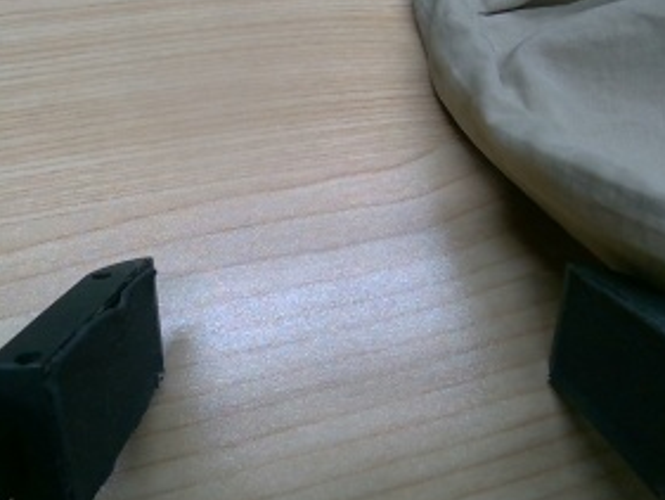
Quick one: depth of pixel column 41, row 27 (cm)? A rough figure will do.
I'd say 15 centimetres.
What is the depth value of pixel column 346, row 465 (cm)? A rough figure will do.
Maybe 9 centimetres.
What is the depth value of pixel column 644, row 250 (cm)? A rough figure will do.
Pixel column 644, row 250 sits about 8 centimetres away.
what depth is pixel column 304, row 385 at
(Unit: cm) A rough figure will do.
Close to 10 centimetres.
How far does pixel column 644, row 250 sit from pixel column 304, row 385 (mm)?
Close to 63 millimetres.
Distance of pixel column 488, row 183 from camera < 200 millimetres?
Yep.
